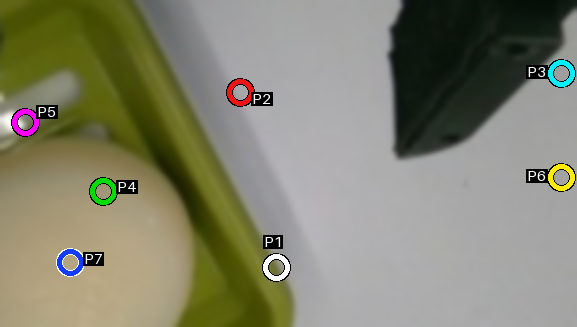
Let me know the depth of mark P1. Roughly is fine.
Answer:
Approximately 7 in
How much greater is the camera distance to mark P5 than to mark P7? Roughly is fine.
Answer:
Approximately 1 in
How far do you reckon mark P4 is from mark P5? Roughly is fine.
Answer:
Approximately 2 in
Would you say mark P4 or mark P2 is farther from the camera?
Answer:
Mark P2
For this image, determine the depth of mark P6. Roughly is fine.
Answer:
Approximately 9 in
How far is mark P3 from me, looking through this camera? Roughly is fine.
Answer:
Approximately 8 in
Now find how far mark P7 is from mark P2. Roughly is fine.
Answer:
Approximately 3 in
